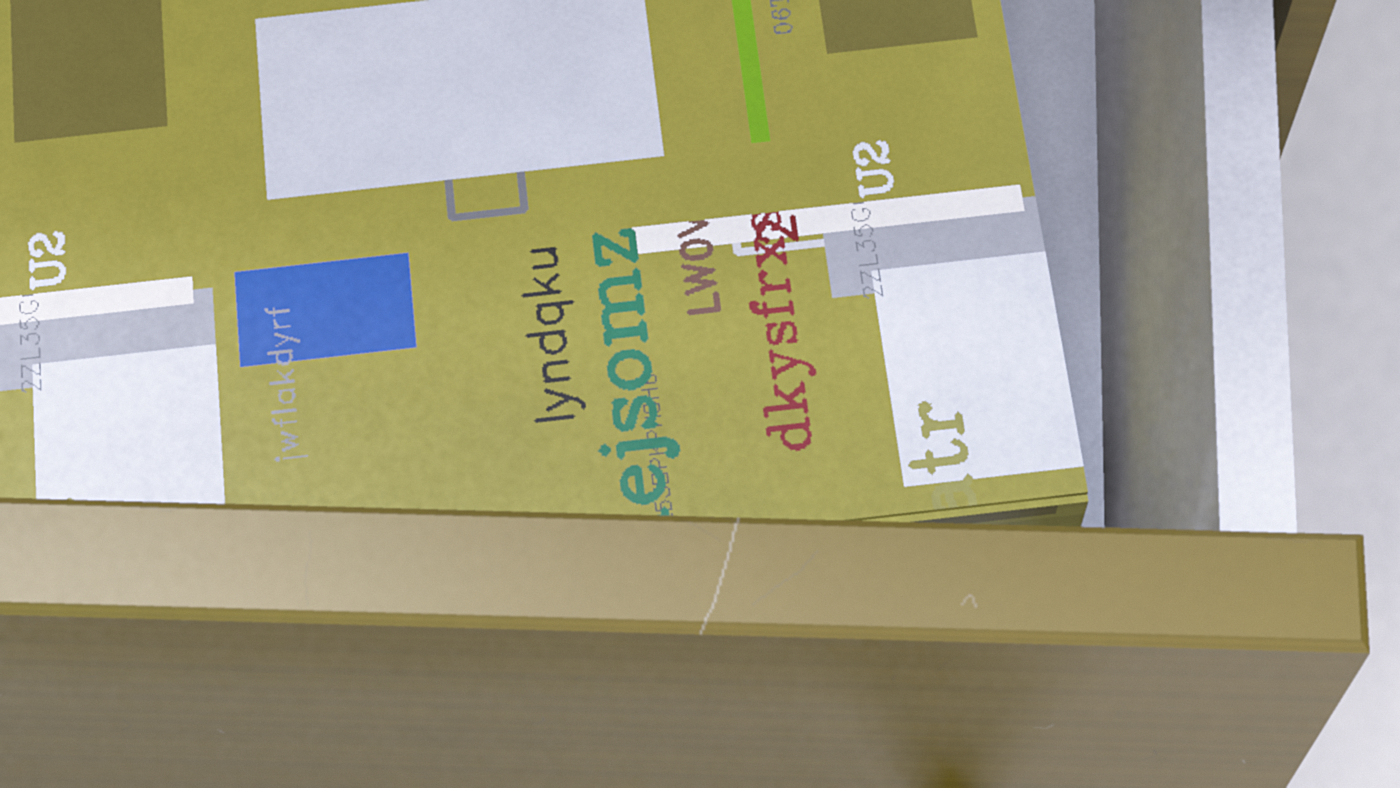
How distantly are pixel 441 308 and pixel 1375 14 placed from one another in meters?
0.157

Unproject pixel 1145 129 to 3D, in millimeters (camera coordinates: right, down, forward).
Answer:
(58, -34, 387)

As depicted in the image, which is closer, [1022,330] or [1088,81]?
[1022,330]

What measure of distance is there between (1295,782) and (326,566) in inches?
7.15

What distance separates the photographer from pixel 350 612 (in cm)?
28.4

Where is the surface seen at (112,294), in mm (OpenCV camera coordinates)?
(-83, -14, 420)

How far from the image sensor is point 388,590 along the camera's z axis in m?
0.285

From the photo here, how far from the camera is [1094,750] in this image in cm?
31.6

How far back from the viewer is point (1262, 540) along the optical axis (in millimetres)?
286

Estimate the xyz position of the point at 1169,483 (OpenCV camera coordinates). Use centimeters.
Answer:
(5.6, 1.1, 35.4)

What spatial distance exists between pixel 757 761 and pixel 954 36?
5.79 inches

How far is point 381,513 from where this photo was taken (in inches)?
11.35

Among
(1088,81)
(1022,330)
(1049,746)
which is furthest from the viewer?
(1088,81)

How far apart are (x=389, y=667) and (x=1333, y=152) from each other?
214 millimetres

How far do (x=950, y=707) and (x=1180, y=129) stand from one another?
8.6 centimetres

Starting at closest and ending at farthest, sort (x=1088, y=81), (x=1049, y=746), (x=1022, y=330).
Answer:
(x=1049, y=746) < (x=1022, y=330) < (x=1088, y=81)

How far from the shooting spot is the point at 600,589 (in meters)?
0.285

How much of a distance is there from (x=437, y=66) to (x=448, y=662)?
15.8 centimetres

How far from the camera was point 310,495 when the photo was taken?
408 mm

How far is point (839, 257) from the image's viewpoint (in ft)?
1.381

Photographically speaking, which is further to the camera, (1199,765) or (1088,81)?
(1088,81)

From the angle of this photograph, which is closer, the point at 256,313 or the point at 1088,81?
the point at 256,313

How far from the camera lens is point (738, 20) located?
1.431 feet
